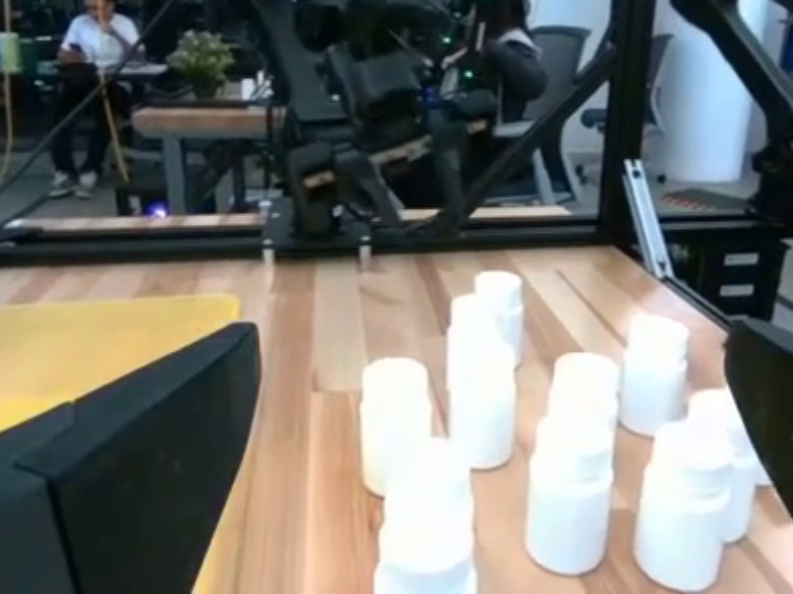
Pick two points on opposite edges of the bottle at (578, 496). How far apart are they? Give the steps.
Real size ≈ 3.9 cm
Edge pixels: (527, 493), (610, 498)
Size in the image = √((610 - 527)² + (498 - 493)²) = 83 px
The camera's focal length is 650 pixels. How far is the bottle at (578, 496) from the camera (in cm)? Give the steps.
Depth = focal length × real size / size in the image = 650 × 3.9 / 83 = 30.5 cm
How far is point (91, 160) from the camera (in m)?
3.834
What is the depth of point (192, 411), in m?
0.083
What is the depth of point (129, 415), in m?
0.072
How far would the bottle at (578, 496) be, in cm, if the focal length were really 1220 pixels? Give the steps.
Depth = focal length × real size / size in the image = 1220 × 3.9 / 83 = 57.3 cm
